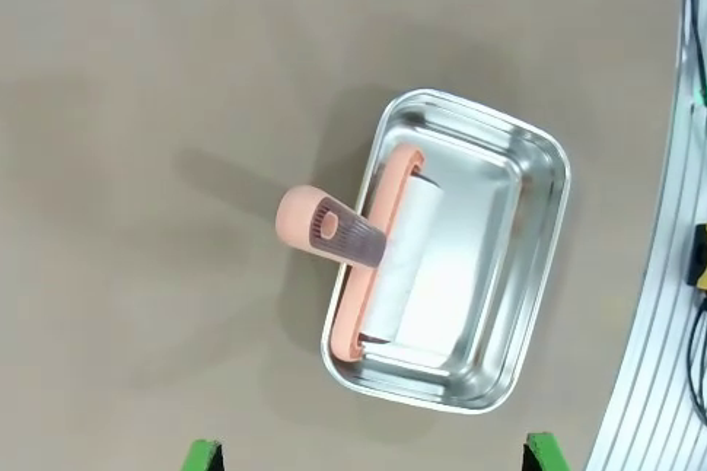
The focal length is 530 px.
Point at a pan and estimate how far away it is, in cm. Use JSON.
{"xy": [484, 209], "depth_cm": 36.6}
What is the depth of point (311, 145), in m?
0.341
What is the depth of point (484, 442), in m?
0.388
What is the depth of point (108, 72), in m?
0.311
